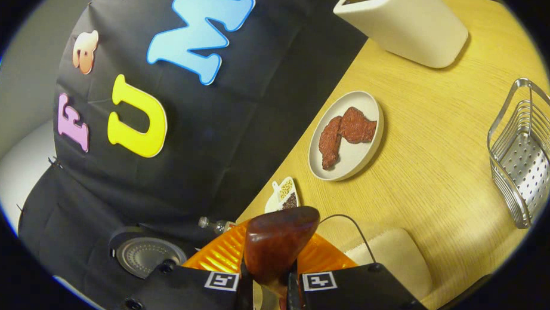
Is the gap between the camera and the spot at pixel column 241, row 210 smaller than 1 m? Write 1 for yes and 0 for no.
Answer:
1
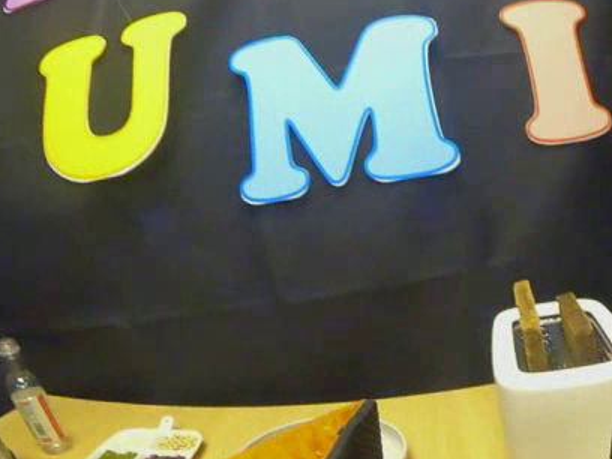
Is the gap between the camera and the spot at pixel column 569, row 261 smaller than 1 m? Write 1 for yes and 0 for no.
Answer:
1
